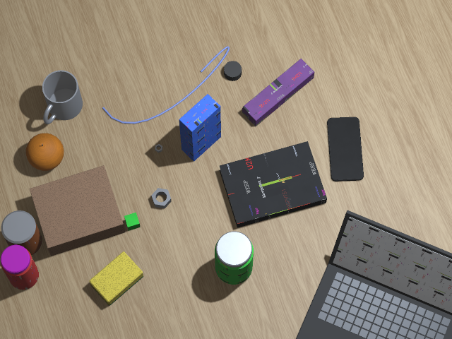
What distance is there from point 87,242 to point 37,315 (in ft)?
0.626

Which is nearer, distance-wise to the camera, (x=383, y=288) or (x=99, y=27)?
(x=383, y=288)

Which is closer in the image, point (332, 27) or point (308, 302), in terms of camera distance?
point (308, 302)

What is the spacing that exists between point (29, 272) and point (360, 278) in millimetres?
712

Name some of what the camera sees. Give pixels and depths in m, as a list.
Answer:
- jar (234,258): 2.792 m
- laptop (381,287): 2.909 m

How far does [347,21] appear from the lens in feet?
10.296

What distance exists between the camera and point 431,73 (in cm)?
309.3

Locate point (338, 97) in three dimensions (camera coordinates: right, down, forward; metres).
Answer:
(0.258, -0.166, 3.073)

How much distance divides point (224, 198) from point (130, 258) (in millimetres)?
256

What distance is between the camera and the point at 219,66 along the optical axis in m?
3.099

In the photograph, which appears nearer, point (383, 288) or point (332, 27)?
point (383, 288)

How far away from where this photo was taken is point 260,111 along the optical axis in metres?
3.021

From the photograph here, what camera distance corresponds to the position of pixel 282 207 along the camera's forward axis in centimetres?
295.1

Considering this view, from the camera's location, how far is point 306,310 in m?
2.904

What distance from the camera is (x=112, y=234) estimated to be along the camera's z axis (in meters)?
2.948

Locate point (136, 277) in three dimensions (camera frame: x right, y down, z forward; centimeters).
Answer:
(-19.3, 23.2, 289.4)

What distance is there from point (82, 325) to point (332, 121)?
725 millimetres

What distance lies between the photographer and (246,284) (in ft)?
9.590
